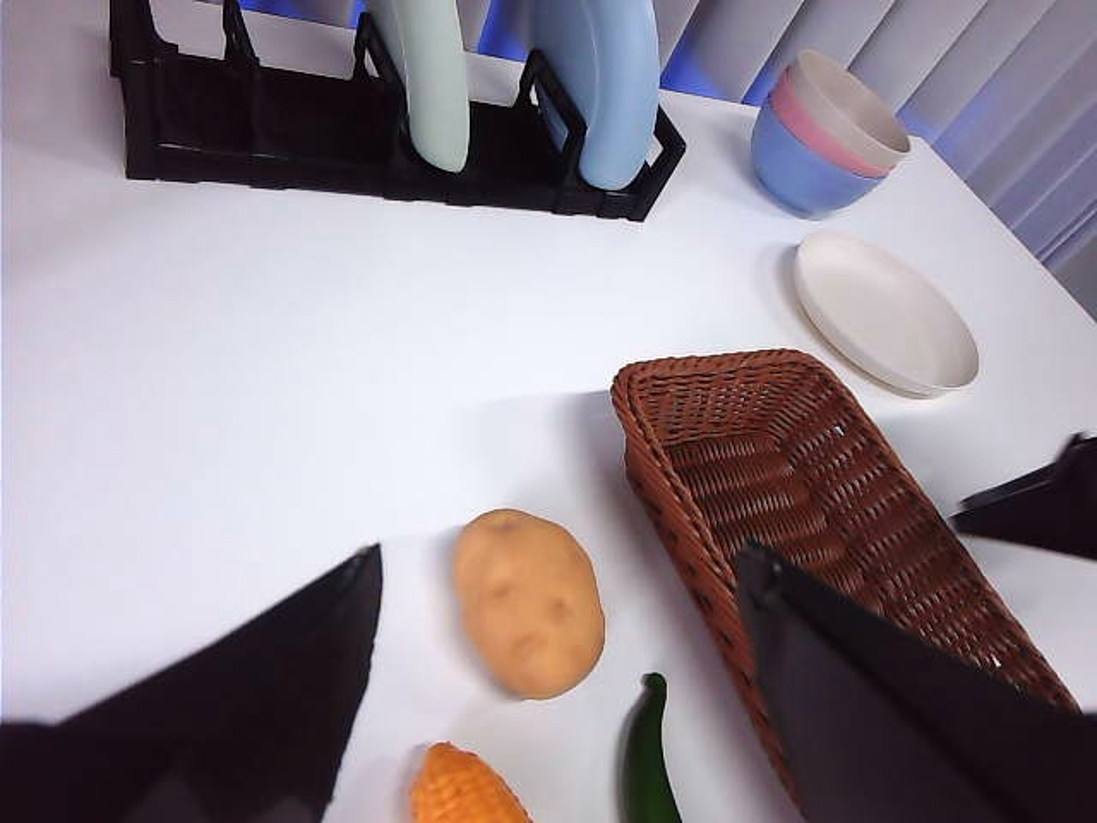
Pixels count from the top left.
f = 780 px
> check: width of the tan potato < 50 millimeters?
no
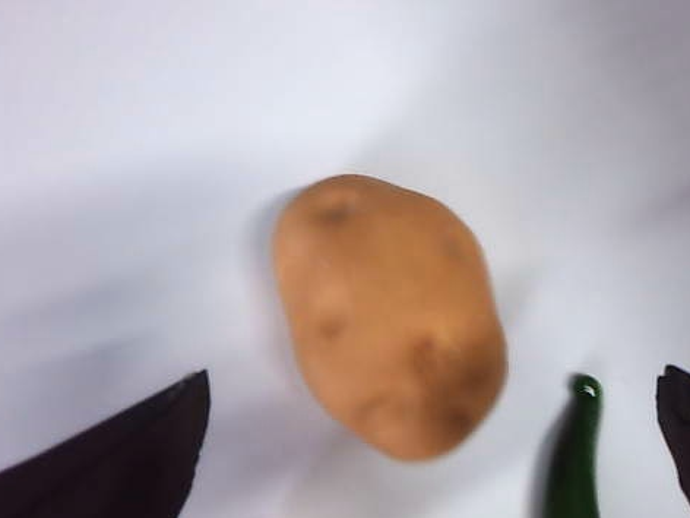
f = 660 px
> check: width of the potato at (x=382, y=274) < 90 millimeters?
yes
